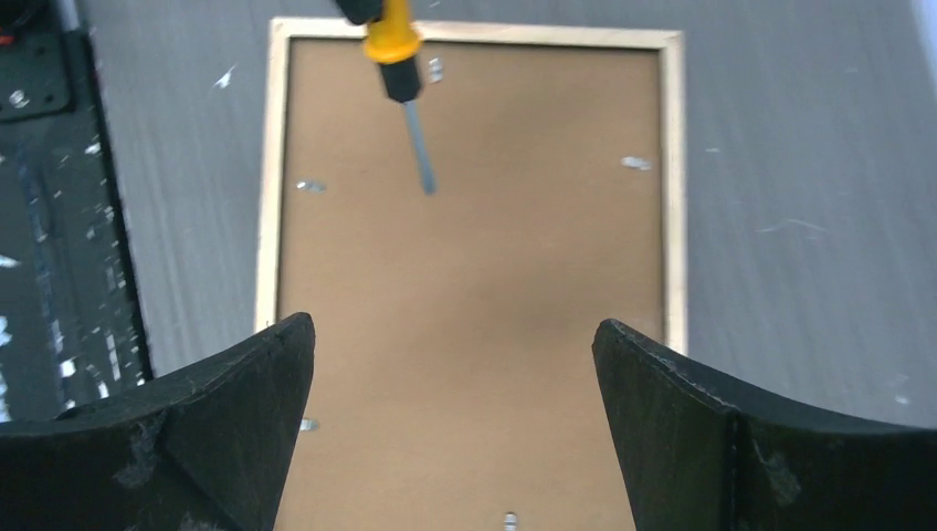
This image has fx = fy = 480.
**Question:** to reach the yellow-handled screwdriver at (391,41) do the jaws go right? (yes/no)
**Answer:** no

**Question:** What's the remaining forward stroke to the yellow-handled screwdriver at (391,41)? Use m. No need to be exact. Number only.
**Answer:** 0.07

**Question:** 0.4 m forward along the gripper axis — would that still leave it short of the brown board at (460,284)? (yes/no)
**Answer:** no

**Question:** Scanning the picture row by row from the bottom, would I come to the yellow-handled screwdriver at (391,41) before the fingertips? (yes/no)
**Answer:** no

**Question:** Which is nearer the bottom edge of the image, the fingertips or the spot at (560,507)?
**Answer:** the spot at (560,507)

